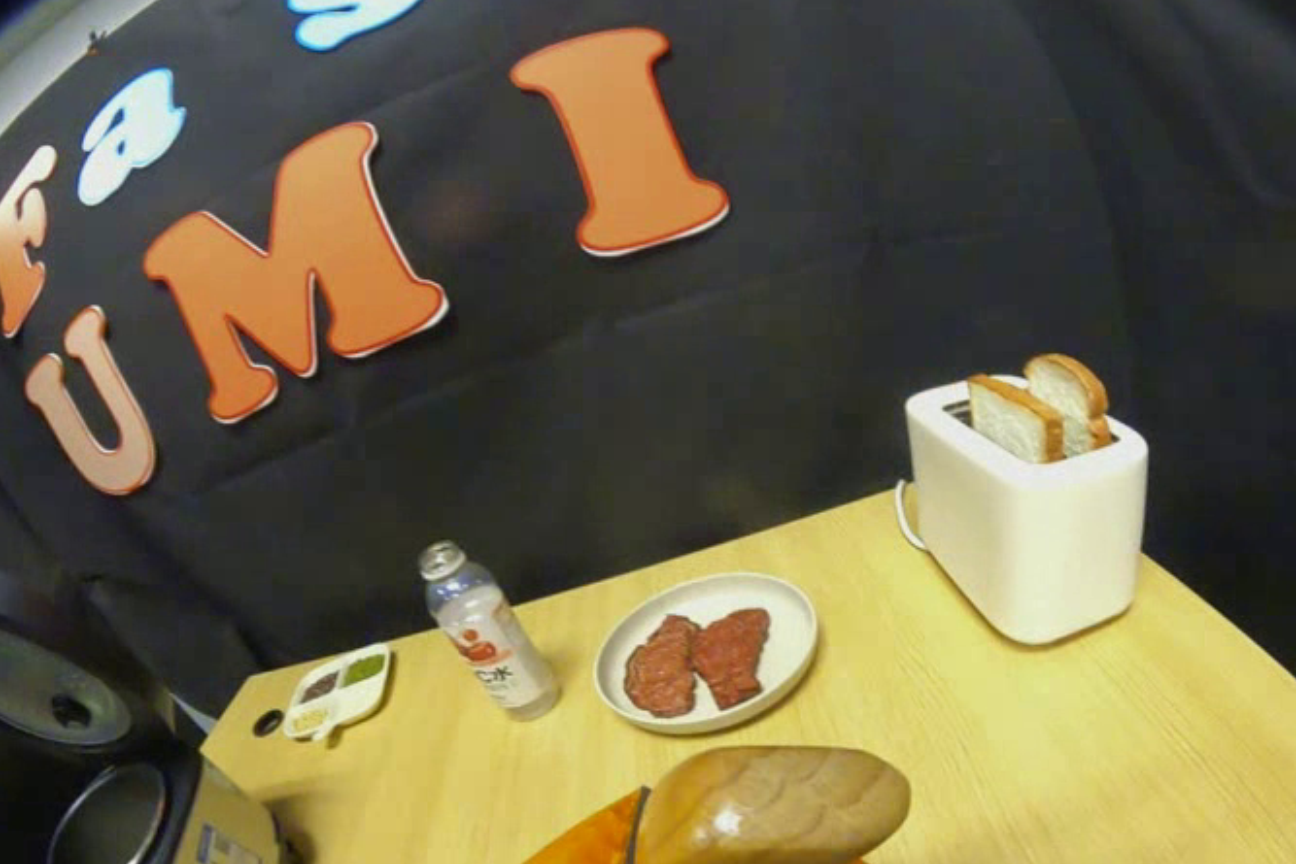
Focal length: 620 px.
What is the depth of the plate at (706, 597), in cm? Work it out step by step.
Physical size ≈ 19.4 cm
Edges: (600, 695), (815, 614)
Size in the image = √((815 − 600)² + (695 − 614)²) = 230 px
Distance = focal length × physical size / size in the image = 620 × 19.4 / 230 = 52.3 cm
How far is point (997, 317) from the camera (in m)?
0.602
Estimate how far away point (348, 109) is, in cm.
44.1
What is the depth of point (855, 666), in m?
0.449
